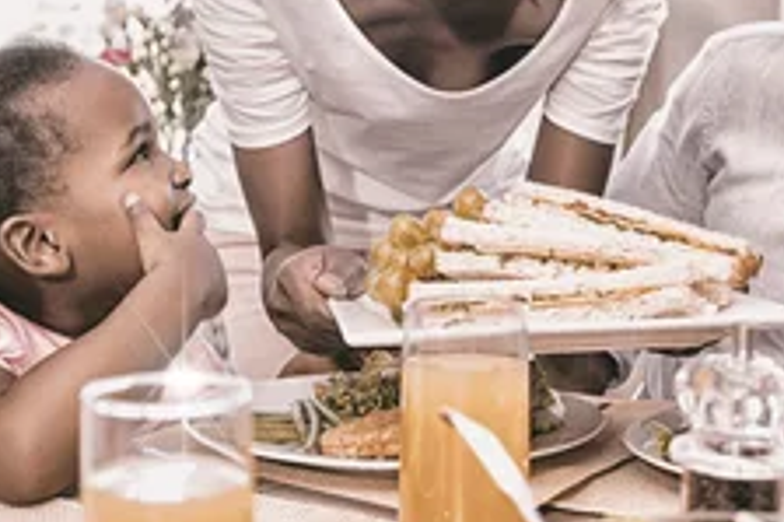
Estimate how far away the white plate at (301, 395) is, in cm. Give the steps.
Edge pixels: (253, 411), (597, 435)
True span ≈ 30.7 cm
Span in the image = √((597 - 253)² + (435 - 411)²) = 345 px
Focal length ≈ 1570 px
Depth = focal length · true span / span in the image = 1570 · 30.7 / 345 = 139.7 cm
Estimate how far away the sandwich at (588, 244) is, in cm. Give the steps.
Edge pixels: (367, 277), (760, 254)
True span ≈ 37.7 cm
Span in the image = √((760 - 367)² + (277 - 254)²) = 394 px
Depth = focal length · true span / span in the image = 1570 · 37.7 / 394 = 150.2 cm
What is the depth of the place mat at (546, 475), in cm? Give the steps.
Edge pixels: (266, 481), (625, 422)
True span ≈ 29.7 cm
Span in the image = √((625 - 266)² + (481 - 422)²) = 364 px
Depth = focal length · true span / span in the image = 1570 · 29.7 / 364 = 128.1 cm
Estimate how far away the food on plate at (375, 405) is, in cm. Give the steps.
Edge pixels: (255, 438), (551, 387)
True span ≈ 26.4 cm
Span in the image = √((551 - 255)² + (438 - 387)²) = 300 px
Depth = focal length · true span / span in the image = 1570 · 26.4 / 300 = 138.2 cm
